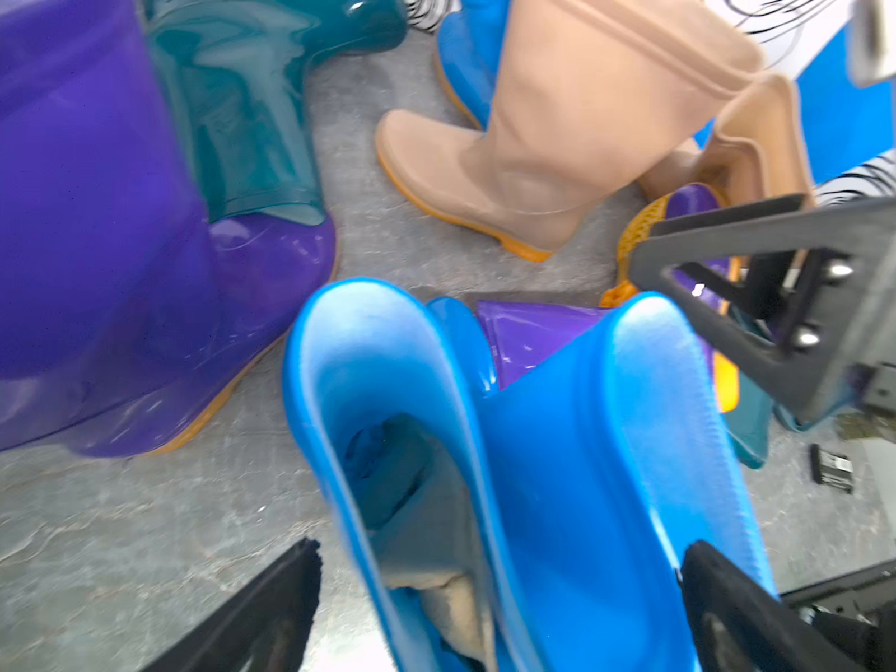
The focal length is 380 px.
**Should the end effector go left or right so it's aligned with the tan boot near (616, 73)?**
Right.

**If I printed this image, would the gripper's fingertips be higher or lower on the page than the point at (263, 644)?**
Higher.

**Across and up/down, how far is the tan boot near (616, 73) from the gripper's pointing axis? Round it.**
8 centimeters right, 12 centimeters up.

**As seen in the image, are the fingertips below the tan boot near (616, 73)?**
Yes.

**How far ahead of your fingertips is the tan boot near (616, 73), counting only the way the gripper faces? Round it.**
24 centimeters.

